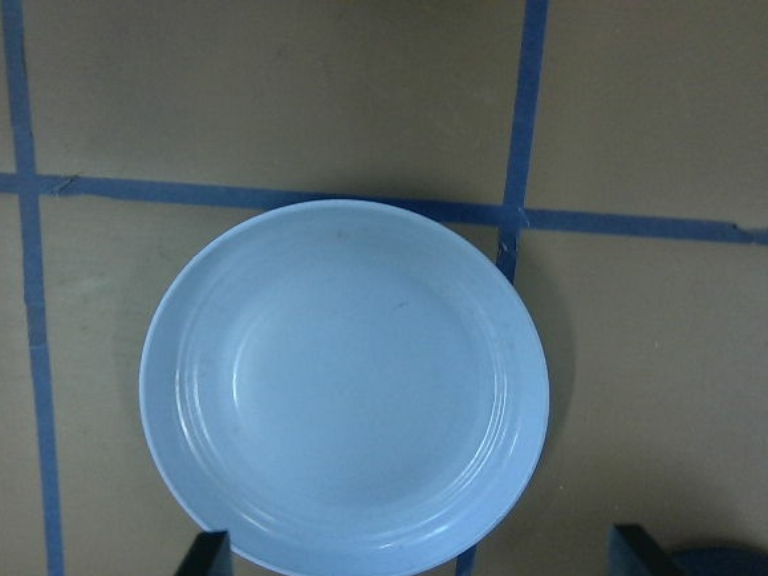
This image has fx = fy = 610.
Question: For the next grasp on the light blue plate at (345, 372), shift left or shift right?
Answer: left

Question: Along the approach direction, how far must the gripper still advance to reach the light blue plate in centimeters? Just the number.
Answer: 15.9

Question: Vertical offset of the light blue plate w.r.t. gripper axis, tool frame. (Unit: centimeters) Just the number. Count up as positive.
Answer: +1.6

